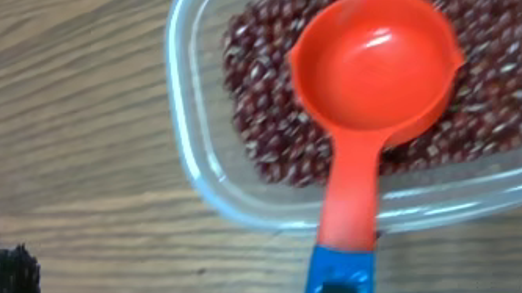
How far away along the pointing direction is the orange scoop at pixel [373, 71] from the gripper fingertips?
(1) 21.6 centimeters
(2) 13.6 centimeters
2
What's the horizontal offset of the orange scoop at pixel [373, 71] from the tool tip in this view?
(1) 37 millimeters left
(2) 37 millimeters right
2
